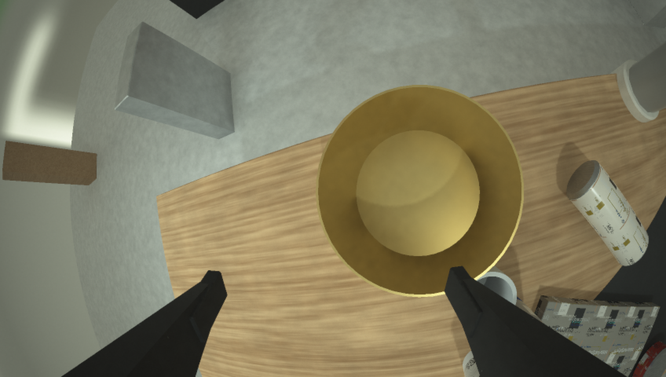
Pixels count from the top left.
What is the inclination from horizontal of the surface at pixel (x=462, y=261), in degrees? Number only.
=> 86
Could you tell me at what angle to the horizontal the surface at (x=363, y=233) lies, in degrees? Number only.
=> 81
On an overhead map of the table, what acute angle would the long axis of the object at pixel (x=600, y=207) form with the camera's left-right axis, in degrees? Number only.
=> 40
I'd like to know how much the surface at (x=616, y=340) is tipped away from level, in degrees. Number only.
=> 0
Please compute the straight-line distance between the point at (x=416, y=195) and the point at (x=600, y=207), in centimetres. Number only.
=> 20.5
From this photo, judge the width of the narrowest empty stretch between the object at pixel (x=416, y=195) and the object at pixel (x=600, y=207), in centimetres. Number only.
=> 9.9
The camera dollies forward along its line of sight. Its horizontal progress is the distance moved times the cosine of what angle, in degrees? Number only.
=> 72
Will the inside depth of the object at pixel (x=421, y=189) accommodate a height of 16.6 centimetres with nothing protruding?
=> no
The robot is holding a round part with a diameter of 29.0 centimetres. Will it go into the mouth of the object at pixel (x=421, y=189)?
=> no
